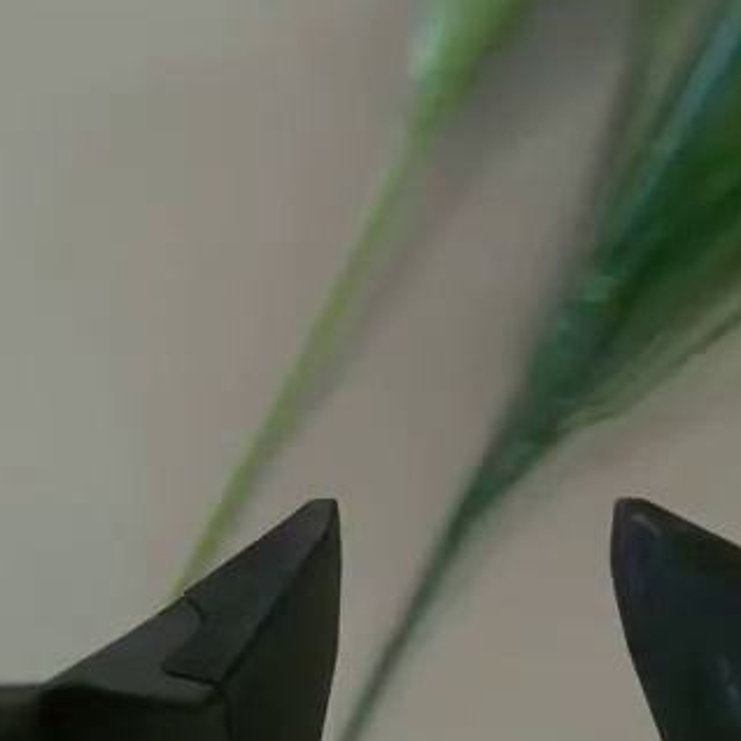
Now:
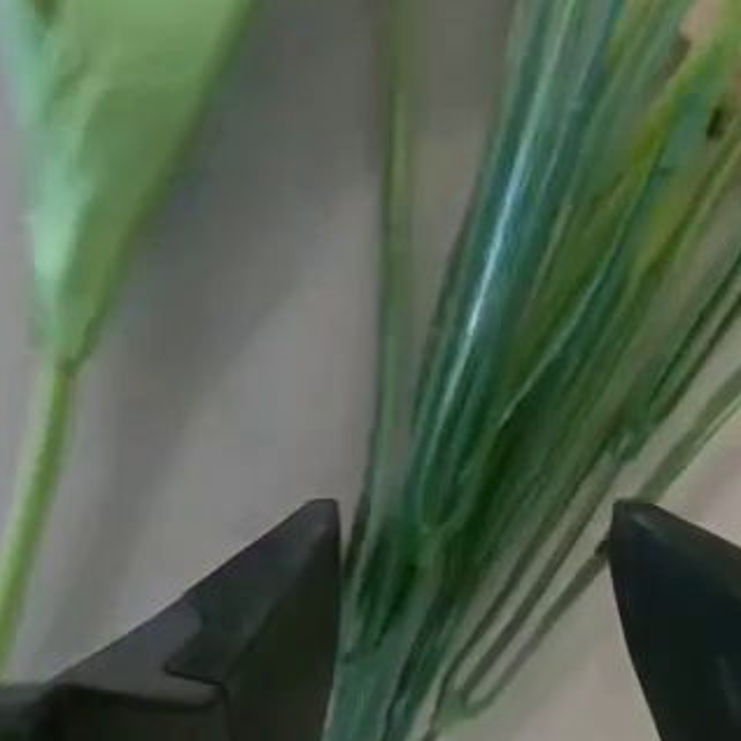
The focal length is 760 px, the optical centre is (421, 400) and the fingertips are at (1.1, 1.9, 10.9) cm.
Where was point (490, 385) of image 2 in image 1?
[669, 192]
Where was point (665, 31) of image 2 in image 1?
out of view
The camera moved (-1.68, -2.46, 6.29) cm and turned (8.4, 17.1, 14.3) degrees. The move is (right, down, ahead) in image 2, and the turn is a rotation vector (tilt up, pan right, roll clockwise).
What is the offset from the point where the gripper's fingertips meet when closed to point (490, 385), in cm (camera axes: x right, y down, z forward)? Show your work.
In image 1: (669, 192)
Lens distortion: small
Corrected for the turn = (669, 192) rotated by (-8.4, -17.1, -14.3) degrees = (391, 290)
Disparity in x = 391 - 490 = -99 px
Pixels from centre = 391 - 421 = -30 px
Depth = (focal length · move right - pixels from centre · move ahead) / disparity = (760 · (-1.68) - (-30) · 6.29) / (-99) = (-1276.8 - (-188.7)) / (-99) = -1088.1 / (-99) = 11.0 cm
Right of the camera = (x - centre x) · depth / focal length = (490 - 421) · 11.0 / 760 = 1.0 cm
Down from the camera = (y - centre y) · depth / focal length = (385 - 400) · 11.0 / 760 = -0.2 cm
From the fingertips = (right, down, depth) - fingertips = (1.0, -0.2, 11.0) - (1.1, 1.9, 10.9) = (-0.1, -2.1, 0.1) cm
Would closing now pinch that exact spot? no
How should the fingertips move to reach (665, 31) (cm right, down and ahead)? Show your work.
In image 1: out of view, so can't triangulate
Depth ≈ 10.6 cm
Right of the camera = (x - centre x) · depth / focal length = (665 - 421) · 10.6 / 760 = 3.4 cm
Down from the camera = (y - centre y) · depth / focal length = (31 - 400) · 10.6 / 760 = -5.1 cm
From the fingertips = (right, down, depth) - fingertips = (3.4, -5.1, 10.6) - (1.1, 1.9, 10.9) = (2.3, -7.0, -0.3) cm
Would closing now pinch that exact spot? no
